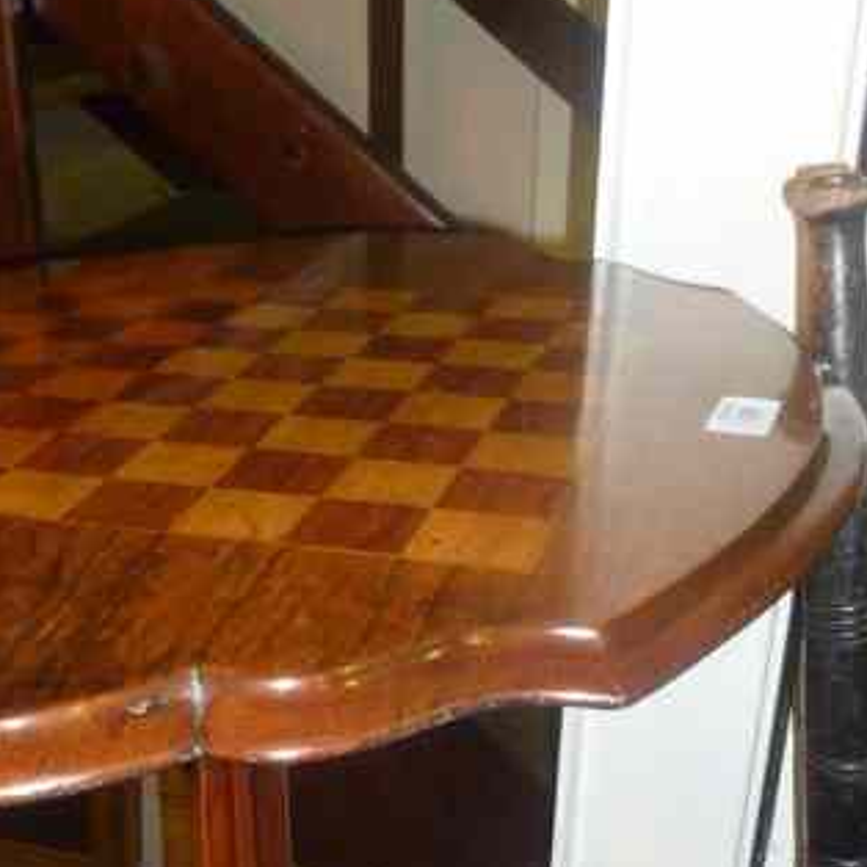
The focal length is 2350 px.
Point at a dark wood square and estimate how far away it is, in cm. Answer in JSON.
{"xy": [136, 503], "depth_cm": 84.3}
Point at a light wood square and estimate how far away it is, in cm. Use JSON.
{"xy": [481, 542], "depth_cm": 79.9}
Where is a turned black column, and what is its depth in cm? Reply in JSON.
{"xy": [846, 639], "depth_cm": 94.7}
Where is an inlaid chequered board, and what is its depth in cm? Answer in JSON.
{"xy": [222, 418], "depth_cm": 91.1}
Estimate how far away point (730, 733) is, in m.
1.110
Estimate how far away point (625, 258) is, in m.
1.054
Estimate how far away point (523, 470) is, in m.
0.847
